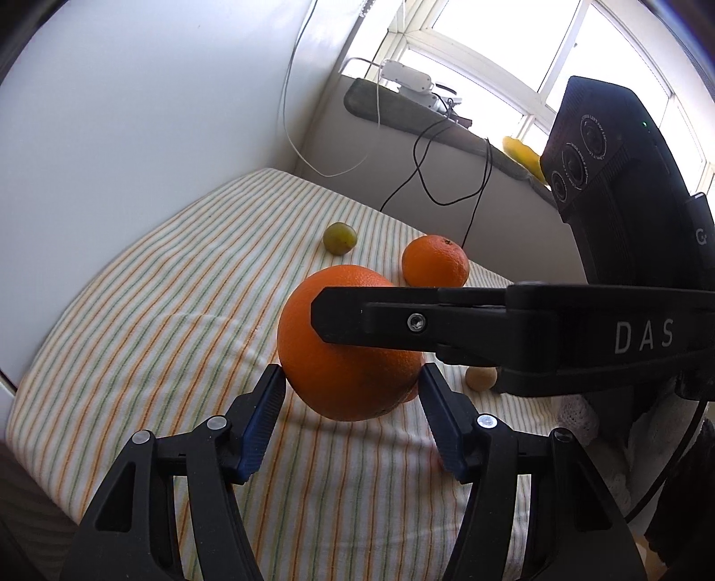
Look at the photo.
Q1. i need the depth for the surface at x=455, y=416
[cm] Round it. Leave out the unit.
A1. 7

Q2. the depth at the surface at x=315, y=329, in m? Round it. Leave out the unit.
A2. 0.09

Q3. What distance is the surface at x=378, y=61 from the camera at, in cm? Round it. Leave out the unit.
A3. 45

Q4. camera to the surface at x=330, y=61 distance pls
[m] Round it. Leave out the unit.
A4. 0.37

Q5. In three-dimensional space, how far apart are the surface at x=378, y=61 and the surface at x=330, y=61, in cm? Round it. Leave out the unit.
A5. 15

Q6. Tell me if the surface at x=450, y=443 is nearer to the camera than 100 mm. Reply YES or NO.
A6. YES

